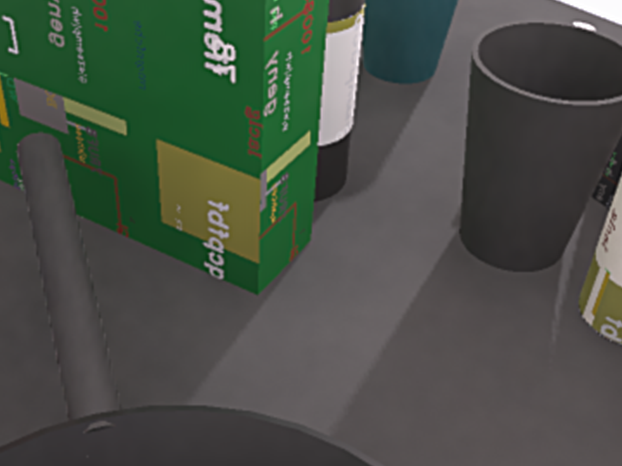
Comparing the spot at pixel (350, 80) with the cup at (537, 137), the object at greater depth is the spot at pixel (350, 80).
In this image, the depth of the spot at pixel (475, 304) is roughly 0.491 metres.
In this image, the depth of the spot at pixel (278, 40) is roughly 0.405 metres.
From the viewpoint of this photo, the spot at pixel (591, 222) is 0.554 metres away.
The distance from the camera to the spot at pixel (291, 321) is 0.472 metres.
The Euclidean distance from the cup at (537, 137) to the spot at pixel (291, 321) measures 0.152 metres.
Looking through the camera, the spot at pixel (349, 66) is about 0.509 metres away.
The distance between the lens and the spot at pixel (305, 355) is 0.453 metres.
